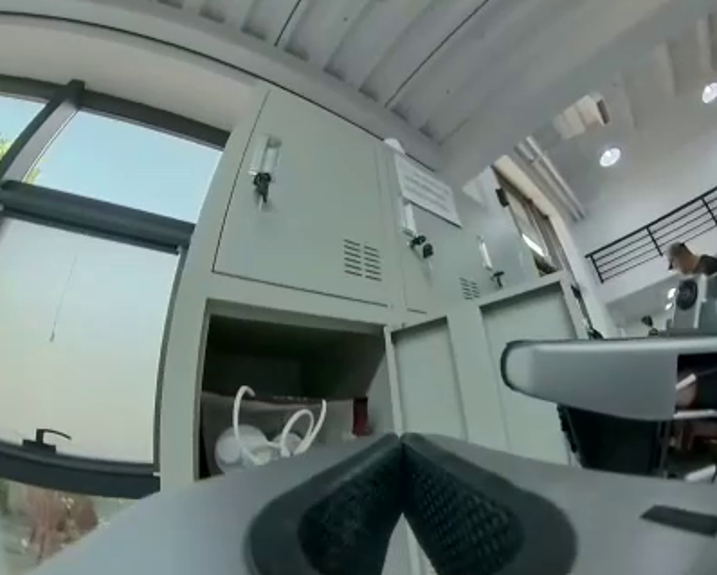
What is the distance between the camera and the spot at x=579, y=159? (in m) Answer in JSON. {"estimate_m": 4.48}
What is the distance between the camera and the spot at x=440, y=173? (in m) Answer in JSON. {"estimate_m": 1.72}
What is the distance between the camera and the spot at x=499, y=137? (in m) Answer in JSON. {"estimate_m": 1.41}
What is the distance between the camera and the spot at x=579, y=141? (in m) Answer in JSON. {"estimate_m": 4.14}
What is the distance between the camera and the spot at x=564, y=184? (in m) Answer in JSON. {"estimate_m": 4.73}
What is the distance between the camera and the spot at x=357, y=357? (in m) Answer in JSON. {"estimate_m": 0.46}
